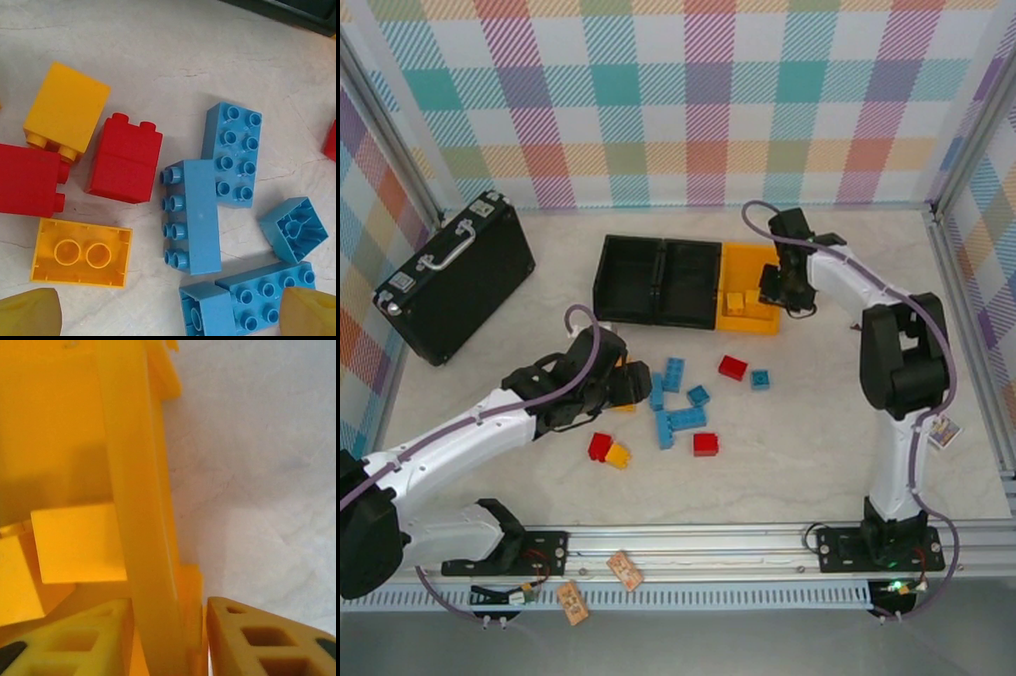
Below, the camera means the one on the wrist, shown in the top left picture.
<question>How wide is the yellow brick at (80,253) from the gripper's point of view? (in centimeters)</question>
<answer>About 3.0cm across.</answer>
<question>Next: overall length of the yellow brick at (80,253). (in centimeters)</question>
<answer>Roughly 4.7cm at its longest.</answer>
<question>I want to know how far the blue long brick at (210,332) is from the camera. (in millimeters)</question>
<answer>The depth is 179mm.</answer>
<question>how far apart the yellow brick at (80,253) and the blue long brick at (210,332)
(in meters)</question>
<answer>My estimate is 0.082m.</answer>
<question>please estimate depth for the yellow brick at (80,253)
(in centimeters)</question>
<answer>Approximately 17.2cm.</answer>
